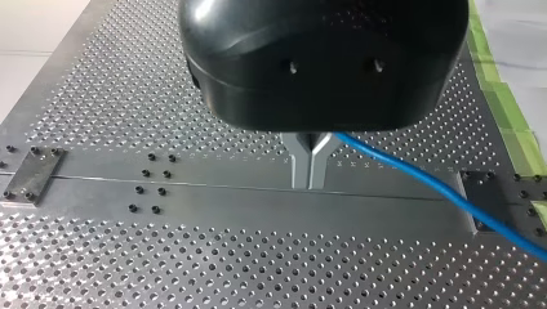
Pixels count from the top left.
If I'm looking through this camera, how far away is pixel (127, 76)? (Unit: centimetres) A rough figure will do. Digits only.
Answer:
70
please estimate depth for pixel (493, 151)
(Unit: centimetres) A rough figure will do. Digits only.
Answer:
60
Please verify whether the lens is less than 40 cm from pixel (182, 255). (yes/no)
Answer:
No.
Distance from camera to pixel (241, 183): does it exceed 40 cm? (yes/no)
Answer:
Yes.
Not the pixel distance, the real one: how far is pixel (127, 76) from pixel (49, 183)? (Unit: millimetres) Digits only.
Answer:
243
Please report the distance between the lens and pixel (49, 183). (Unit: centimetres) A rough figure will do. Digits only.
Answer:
55
